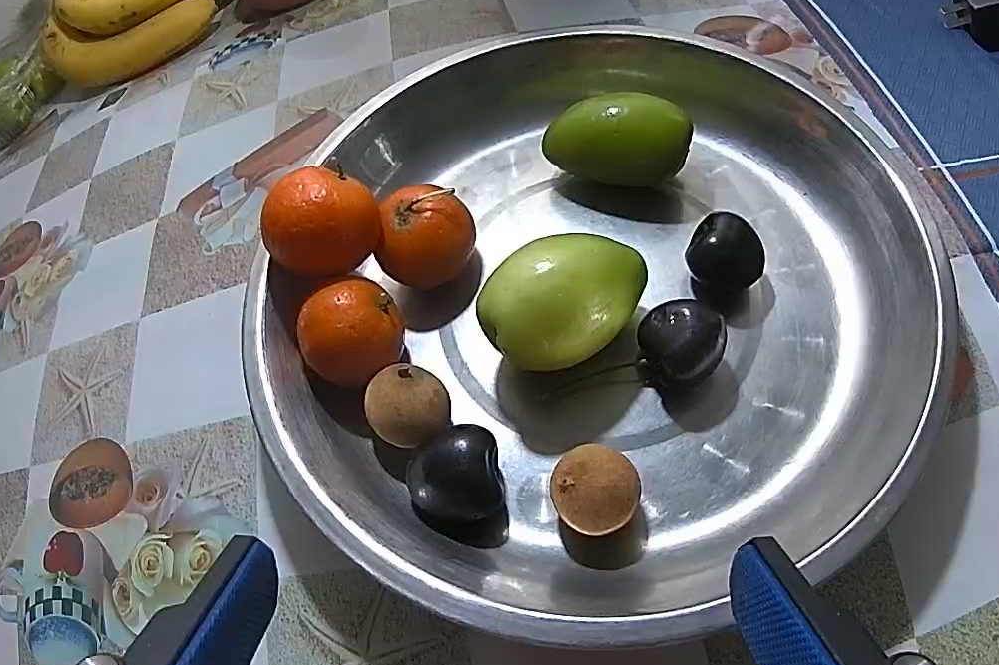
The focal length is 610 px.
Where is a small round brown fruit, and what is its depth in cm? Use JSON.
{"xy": [593, 485], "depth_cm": 16.0}
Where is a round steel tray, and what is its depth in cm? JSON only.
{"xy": [809, 436], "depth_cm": 17.3}
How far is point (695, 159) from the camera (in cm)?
22.8
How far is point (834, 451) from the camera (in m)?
0.165
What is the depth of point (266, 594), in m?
0.100
